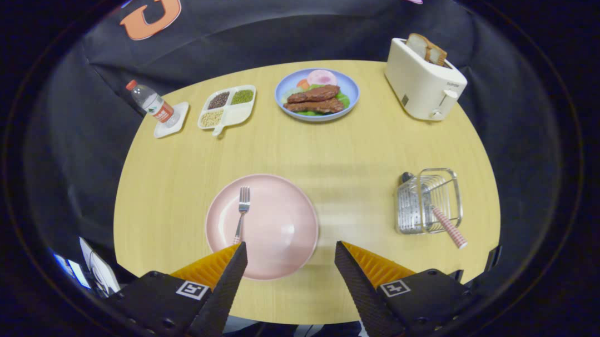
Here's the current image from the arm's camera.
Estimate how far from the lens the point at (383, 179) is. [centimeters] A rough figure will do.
31 cm
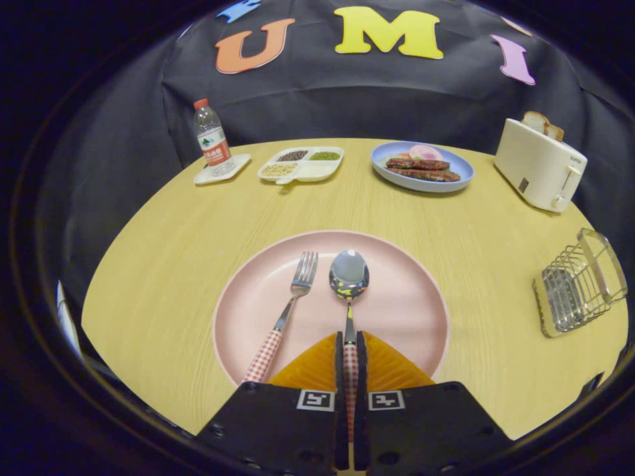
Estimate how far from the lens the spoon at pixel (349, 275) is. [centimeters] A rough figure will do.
18 cm
